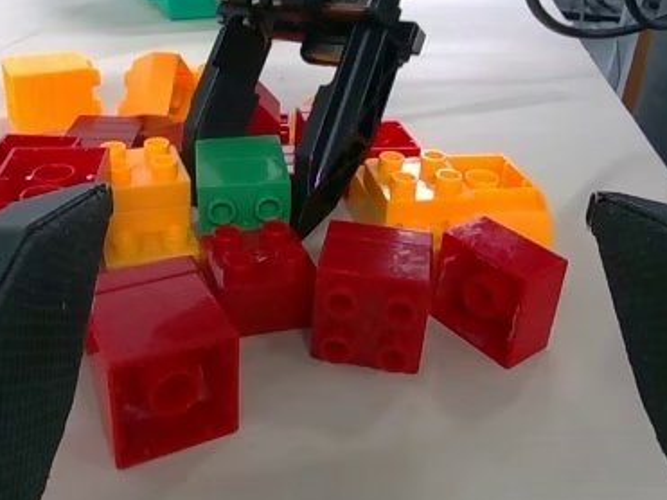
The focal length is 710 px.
(1) Let's figure out how wide the green block at pixel x=243, y=178 is. No need to be exact.
Solution: 1 inch
